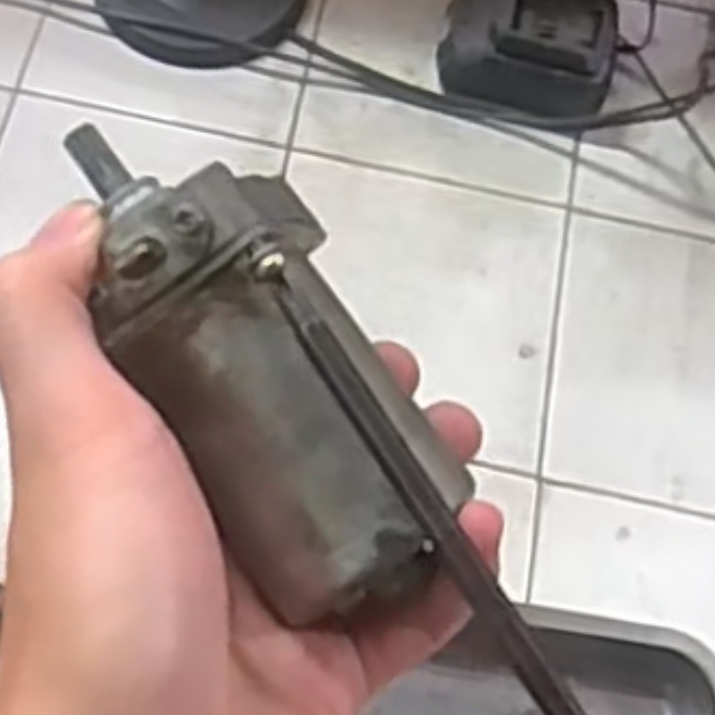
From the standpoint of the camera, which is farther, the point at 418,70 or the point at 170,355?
the point at 418,70

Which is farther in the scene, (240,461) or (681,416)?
(681,416)

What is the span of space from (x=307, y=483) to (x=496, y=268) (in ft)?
2.103

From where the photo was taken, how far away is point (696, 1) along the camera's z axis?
3.294ft

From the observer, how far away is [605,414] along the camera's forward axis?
2.832 ft

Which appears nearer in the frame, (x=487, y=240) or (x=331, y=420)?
(x=331, y=420)

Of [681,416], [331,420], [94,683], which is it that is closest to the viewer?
[94,683]

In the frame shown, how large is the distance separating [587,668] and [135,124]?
452 mm

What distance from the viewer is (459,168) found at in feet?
3.039

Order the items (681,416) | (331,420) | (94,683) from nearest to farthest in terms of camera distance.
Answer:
(94,683) < (331,420) < (681,416)

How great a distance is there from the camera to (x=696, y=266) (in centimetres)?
91.2

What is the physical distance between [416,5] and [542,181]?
0.544ft

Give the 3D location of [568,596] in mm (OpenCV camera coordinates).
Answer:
(123, 140, 821)

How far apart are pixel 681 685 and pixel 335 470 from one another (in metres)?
0.585

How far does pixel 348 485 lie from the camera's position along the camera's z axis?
267 millimetres

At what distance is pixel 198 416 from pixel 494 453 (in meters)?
0.581

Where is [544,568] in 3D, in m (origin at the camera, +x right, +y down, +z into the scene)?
(0.110, 0.125, 0.823)

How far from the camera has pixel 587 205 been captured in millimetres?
924

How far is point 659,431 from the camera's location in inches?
34.05

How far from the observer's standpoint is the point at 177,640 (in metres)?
0.224

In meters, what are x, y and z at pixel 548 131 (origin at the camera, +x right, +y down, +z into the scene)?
(0.133, -0.158, 0.926)

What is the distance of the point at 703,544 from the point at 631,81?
325 millimetres

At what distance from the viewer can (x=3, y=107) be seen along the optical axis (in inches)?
35.24
